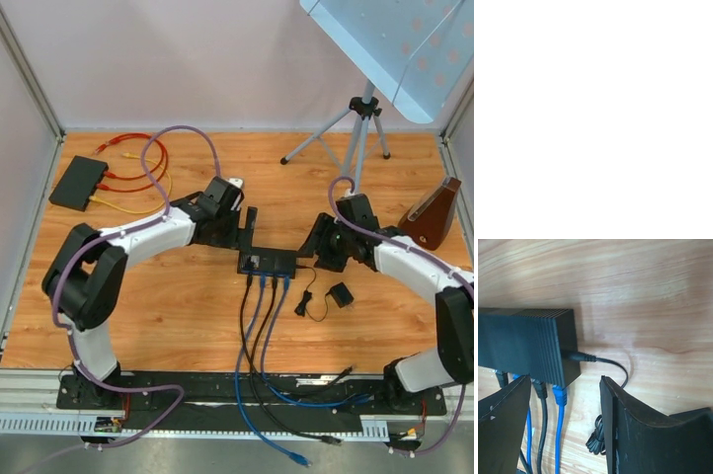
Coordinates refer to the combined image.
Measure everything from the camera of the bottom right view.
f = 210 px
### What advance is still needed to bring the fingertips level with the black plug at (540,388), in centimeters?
about 3.6 cm

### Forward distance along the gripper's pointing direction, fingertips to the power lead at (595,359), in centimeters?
about 3.2 cm

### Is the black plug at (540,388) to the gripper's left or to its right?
left

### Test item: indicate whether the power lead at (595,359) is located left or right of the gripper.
right

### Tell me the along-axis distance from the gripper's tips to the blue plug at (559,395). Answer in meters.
about 0.024 m

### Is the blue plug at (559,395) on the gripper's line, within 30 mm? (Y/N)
N

